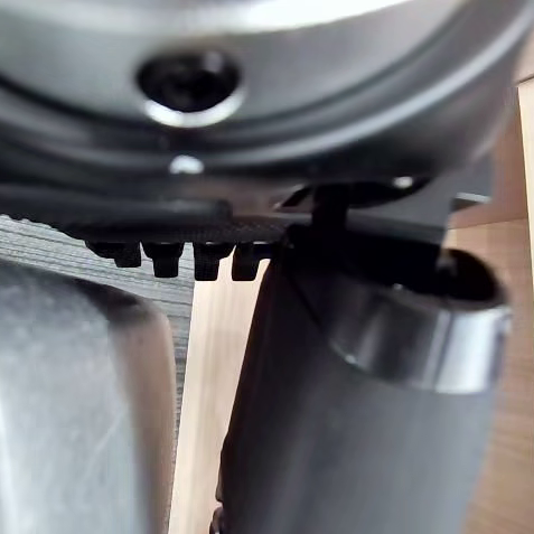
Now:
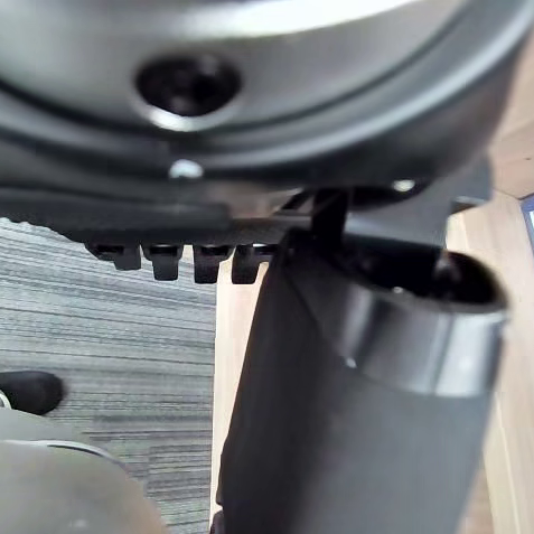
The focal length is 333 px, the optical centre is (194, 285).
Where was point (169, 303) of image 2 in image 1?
hidden
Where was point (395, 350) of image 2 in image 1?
moved
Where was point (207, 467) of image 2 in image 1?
[174, 410]
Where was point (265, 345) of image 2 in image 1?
on the gripper
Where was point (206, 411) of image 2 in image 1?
[176, 354]
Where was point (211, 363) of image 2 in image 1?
[185, 304]
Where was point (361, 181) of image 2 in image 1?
on the gripper
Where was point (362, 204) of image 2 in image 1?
on the gripper
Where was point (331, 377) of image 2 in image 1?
on the gripper
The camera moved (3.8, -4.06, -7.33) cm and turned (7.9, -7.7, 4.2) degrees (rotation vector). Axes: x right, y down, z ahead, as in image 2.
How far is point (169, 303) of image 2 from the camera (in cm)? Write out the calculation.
Match in image 1: hidden, so can't triangulate
Depth by eye ≈ 66.9 cm
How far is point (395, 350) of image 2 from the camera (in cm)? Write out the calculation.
Match in image 1: it moved, so can't triangulate
Depth by eye ≈ 4.3 cm
